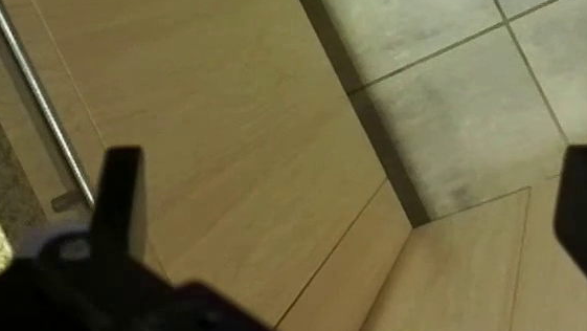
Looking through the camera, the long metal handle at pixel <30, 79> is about 19 inches away.
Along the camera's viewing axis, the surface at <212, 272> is 25 inches out.
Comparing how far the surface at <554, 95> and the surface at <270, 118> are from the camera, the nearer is the surface at <270, 118>.
